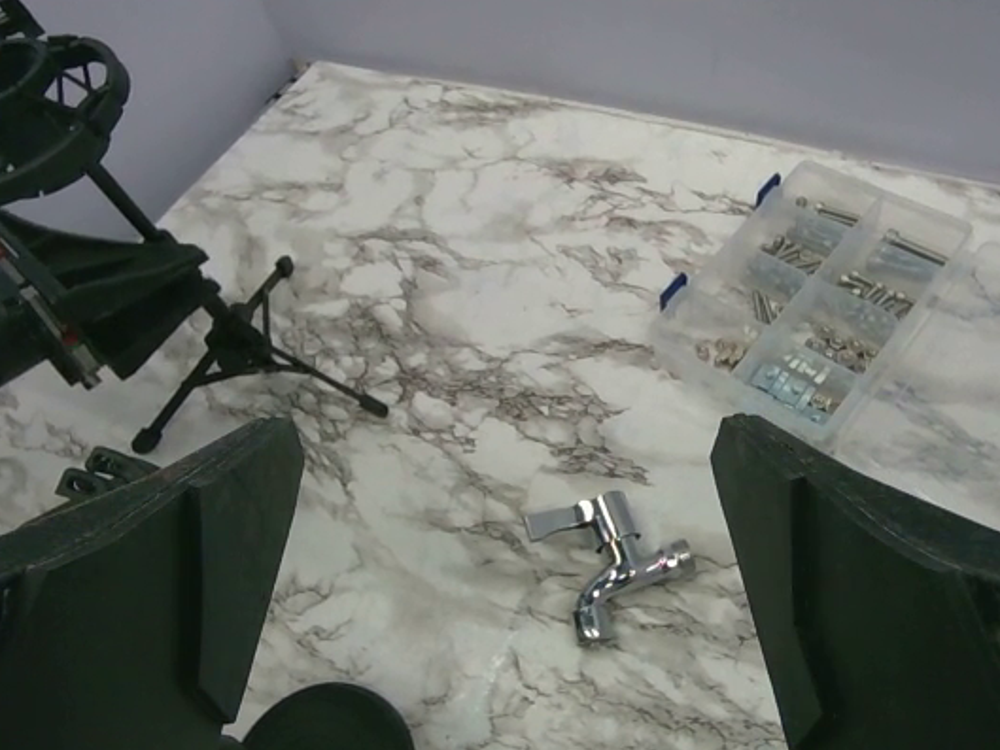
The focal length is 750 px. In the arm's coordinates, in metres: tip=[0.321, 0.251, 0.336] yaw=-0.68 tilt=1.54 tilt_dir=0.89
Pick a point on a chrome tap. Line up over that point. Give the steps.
Chrome tap: pixel (603, 514)
Where the gripper would land: (632, 736)
Gap right in the picture ≈ -0.004 m
Gap up in the picture ≈ 0.115 m
Picture right, in the arm's axes = (cos(yaw), sin(yaw)) = (cos(-0.68), sin(-0.68)) = (0.778, -0.629)
Picture up, in the arm's axes = (-sin(yaw), cos(yaw)) = (0.629, 0.778)
Move = gap right × picture right + gap up × picture up = -0.004 × (0.778, -0.629) + 0.115 × (0.629, 0.778) = (0.069, 0.092) m
New position = tip + move = (0.321, 0.251) + (0.069, 0.092) = (0.390, 0.343) m
Length of the move = √(0.069² + 0.092²) = 0.115 m
Lined up before moving (within 0.02 m)? 0.115 ≥ 0.02, so no
